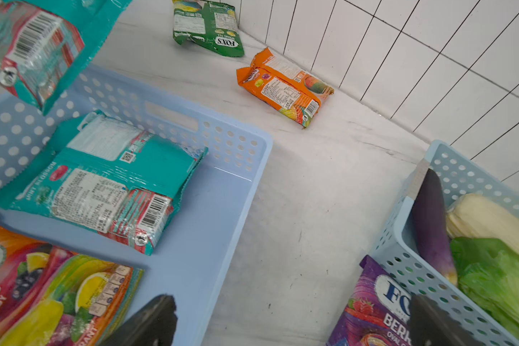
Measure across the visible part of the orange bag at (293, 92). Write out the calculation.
True size ≈ 15.1 cm
Edges: (250, 65), (318, 108)
Size in pixels = √((318 - 250)² + (108 - 65)²) = 80 px
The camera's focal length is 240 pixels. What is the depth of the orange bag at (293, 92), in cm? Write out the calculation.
Depth = focal length × true size / size in pixels = 240 × 15.1 / 80 = 45.3 cm
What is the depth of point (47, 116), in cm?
26.9
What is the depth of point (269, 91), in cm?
42.5
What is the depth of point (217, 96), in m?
0.42
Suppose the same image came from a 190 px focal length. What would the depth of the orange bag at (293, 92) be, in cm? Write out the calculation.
Depth = focal length × true size / size in pixels = 190 × 15.1 / 80 = 35.9 cm
